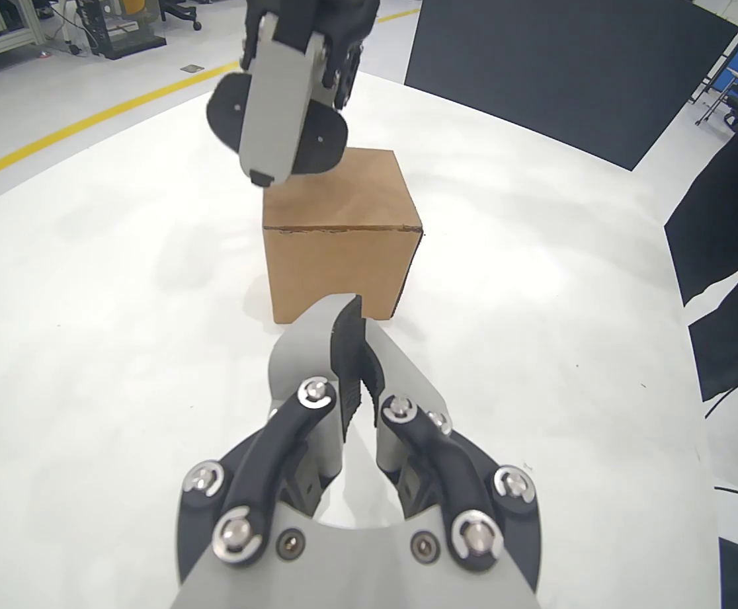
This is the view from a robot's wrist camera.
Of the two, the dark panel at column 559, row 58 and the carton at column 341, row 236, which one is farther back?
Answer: The dark panel, it's more distant.
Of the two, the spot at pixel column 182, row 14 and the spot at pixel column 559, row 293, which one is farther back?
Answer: The spot at pixel column 182, row 14, it's more distant.
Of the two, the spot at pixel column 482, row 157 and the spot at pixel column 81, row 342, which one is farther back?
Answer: The spot at pixel column 482, row 157, it's more distant.
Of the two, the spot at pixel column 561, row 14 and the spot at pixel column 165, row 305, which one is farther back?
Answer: The spot at pixel column 561, row 14, it's more distant.
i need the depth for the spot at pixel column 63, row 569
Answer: Depth: 4.5 inches.
